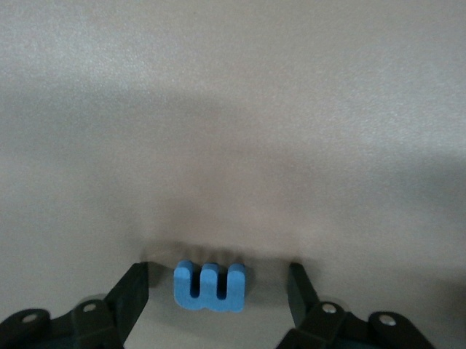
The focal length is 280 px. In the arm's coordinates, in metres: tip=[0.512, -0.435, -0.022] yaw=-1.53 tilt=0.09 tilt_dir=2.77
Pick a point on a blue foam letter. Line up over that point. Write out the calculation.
Blue foam letter: at (210, 286)
Where the gripper would land: (217, 284)
Gap right in the picture ≈ -0.002 m
Gap up in the picture ≈ 0.010 m
Picture right, in the arm's axes = (cos(yaw), sin(yaw)) = (cos(-1.53), sin(-1.53)) = (0.041, -0.999)
Picture up, in the arm's axes = (-sin(yaw), cos(yaw)) = (0.999, 0.041)
Move = gap right × picture right + gap up × picture up = -0.002 × (0.041, -0.999) + 0.010 × (0.999, 0.041) = (0.010, 0.002) m
Goal = tip + move = (0.512, -0.435) + (0.010, 0.002) = (0.522, -0.433) m
Length of the move = √(0.010² + 0.002²) = 0.010 m
Already lined up (within 0.02 m)? 0.010 < 0.02, so yes
